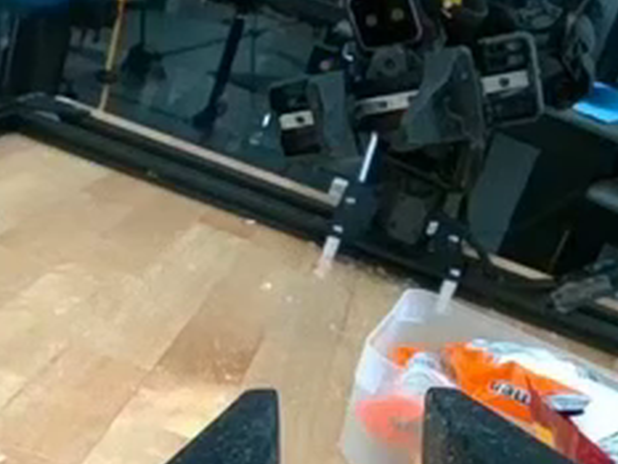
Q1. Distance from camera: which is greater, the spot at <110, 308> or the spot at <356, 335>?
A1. spot at <356, 335>

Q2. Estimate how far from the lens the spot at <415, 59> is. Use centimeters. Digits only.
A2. 58.3

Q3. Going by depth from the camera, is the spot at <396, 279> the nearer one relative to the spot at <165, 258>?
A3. No.

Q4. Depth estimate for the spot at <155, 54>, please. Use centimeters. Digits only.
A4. 325.5

